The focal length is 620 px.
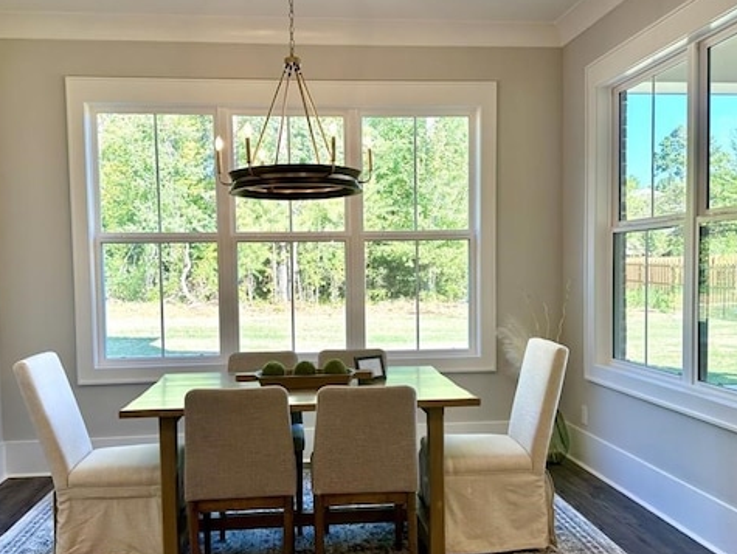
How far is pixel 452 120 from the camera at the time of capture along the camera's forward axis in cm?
447

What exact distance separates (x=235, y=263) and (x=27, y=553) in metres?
2.12

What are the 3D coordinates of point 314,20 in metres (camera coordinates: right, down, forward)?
(-0.36, -1.66, 4.16)

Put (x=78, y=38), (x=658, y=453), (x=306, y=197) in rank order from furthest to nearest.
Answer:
1. (x=78, y=38)
2. (x=658, y=453)
3. (x=306, y=197)

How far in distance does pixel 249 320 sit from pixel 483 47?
97.1 inches

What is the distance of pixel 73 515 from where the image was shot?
263cm

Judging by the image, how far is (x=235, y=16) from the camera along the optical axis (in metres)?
4.06

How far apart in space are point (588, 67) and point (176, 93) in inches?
105

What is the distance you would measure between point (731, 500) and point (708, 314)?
0.87 metres

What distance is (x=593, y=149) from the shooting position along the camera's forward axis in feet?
13.3

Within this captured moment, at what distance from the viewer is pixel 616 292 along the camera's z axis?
13.1 feet

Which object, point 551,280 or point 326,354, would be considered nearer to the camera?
point 326,354

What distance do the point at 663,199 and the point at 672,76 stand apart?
25.1 inches

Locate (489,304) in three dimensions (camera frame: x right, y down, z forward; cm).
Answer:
(85, 20, 442)

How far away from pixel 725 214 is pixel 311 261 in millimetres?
2464

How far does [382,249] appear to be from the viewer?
14.5 feet

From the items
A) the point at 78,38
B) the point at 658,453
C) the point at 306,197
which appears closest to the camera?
the point at 306,197

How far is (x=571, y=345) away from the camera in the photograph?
14.1 feet

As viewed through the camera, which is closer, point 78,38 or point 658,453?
point 658,453

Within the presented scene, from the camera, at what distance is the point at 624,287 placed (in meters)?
3.92

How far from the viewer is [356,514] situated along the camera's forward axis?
2.67 meters

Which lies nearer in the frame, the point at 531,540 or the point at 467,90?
the point at 531,540

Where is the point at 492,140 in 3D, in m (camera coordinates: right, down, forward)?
(0.85, -0.94, 4.40)
